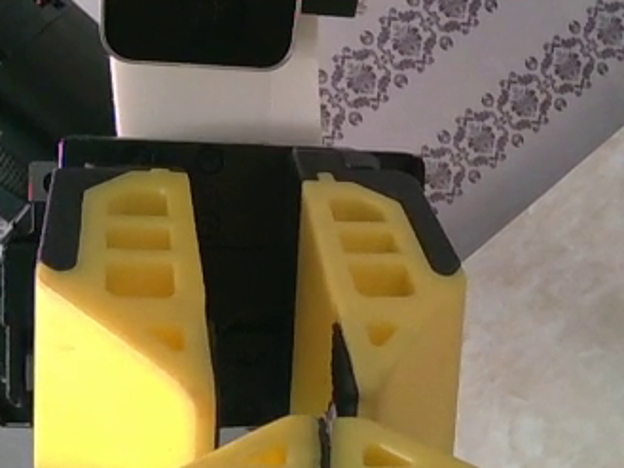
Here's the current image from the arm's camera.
(1) Between the spot at pixel (55, 16) and the spot at pixel (283, 36), which is further from where the shot was taken? Format: JSON
Solution: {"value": "spot at pixel (55, 16)"}
(2) Calculate the distance from the spot at pixel (59, 129) to the spot at pixel (422, 347). (Unit: metres) Format: JSON
Solution: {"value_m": 0.160}
(3) What distance is there between the spot at pixel (258, 461) and the spot at pixel (332, 374), in metres? Format: JSON
Solution: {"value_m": 0.036}
(4) what is distance of the spot at pixel (258, 461) to the camera
(Unit: metres) Format: JSON
Solution: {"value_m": 0.082}
(5) Distance between the spot at pixel (220, 86) and the spot at pixel (55, 16) please
(Unit: metres) Format: JSON
Solution: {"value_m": 0.093}
(6) please estimate depth for the spot at pixel (332, 374)
(Unit: metres) Format: JSON
Solution: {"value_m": 0.116}
(7) How far off is the spot at pixel (422, 347) from whoever took this picture, in metres? Format: JSON
Solution: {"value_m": 0.117}
(8) Is the spot at pixel (59, 129) less than 0.19 metres from the camera? Format: JSON
Solution: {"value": false}
